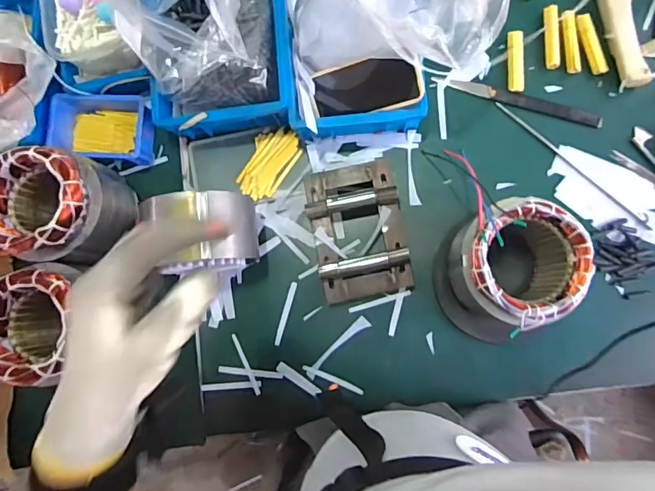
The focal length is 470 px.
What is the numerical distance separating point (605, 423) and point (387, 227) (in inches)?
48.26

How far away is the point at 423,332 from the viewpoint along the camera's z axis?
0.712 meters

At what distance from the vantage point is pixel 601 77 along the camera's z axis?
2.345 ft

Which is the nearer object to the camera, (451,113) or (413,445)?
(413,445)

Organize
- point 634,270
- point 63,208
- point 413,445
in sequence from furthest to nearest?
point 634,270 → point 63,208 → point 413,445

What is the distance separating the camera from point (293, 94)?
2.232 feet

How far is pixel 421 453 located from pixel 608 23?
27.81 inches

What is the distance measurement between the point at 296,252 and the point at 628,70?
0.588 meters

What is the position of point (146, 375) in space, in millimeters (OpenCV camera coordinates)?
(-102, 73, 273)

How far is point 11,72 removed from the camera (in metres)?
0.726

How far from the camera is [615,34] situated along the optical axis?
2.272 ft

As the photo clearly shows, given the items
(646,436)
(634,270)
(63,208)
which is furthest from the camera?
(646,436)

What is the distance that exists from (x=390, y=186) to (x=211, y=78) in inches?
11.97

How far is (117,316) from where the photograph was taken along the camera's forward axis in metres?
0.270

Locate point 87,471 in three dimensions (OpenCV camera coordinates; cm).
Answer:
(-14.5, 13.7, 29.8)

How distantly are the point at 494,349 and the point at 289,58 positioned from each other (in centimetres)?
52.9

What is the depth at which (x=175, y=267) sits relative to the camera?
2.002 feet

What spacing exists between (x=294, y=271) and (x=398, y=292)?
0.542ft

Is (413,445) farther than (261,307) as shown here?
No

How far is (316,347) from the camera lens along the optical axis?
0.724m

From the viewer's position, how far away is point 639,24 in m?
0.729

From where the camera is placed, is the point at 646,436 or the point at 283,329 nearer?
the point at 283,329

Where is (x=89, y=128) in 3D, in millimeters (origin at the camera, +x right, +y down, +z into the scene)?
(-376, -188, 765)
